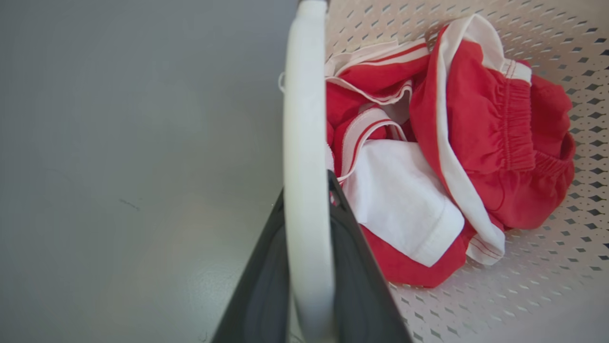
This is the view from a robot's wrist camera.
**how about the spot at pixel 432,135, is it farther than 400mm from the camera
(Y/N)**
N

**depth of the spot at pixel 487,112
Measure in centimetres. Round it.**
15cm

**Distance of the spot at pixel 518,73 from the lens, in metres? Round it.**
0.15m

